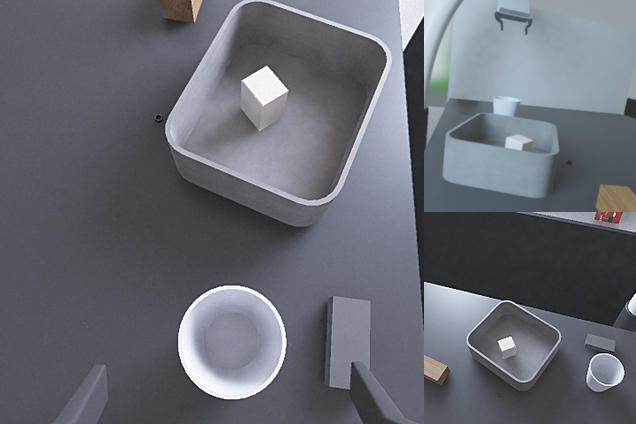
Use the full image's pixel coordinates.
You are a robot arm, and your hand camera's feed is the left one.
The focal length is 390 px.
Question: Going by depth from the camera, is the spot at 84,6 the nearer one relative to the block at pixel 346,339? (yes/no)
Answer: no

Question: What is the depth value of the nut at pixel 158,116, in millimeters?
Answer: 514 millimeters

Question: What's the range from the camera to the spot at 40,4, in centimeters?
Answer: 59.0 centimeters

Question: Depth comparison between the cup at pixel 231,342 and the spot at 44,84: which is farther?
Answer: the spot at 44,84

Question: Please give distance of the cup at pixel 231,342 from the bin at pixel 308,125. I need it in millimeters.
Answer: 283 millimeters

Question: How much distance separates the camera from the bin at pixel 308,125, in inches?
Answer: 19.6 inches

